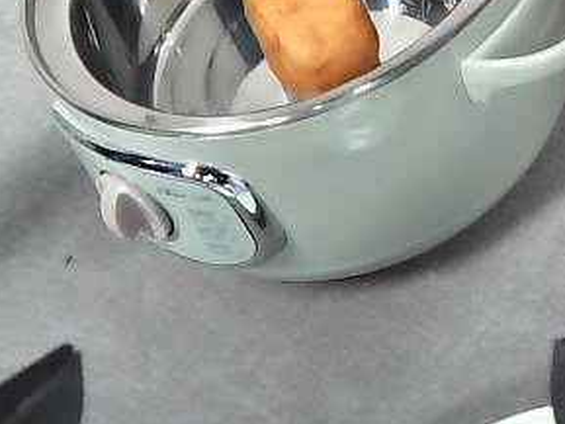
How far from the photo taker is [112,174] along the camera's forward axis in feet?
1.22

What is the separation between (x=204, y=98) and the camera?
0.48 metres

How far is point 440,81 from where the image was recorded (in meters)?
0.32

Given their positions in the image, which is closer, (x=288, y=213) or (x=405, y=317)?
(x=288, y=213)

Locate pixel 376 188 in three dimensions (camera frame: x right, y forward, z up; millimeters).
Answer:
(37, 347, 9)

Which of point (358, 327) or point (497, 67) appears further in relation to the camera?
point (358, 327)

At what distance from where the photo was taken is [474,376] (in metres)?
0.38

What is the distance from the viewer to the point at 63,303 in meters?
0.48

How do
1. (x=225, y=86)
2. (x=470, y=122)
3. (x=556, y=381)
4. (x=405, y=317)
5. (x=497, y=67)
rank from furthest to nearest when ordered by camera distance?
(x=225, y=86) > (x=405, y=317) > (x=470, y=122) > (x=497, y=67) > (x=556, y=381)

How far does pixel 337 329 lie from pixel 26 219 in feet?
0.68

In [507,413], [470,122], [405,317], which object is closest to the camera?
[470,122]

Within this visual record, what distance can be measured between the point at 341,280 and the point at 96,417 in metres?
0.13

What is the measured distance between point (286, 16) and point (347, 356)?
0.16 meters

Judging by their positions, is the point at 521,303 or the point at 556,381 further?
the point at 521,303

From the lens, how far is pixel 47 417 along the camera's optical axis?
11.1 cm

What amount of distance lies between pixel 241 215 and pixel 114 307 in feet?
0.47

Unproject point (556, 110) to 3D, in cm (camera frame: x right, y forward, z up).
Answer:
(12.1, 38.6, 4.5)

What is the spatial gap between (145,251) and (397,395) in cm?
16.3

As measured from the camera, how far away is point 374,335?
40.8 cm

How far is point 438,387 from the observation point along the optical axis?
38.6 centimetres

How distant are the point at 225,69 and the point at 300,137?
0.18 meters

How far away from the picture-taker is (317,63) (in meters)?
0.39

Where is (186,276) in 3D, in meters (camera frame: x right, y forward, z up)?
(-0.049, 0.461, -0.033)
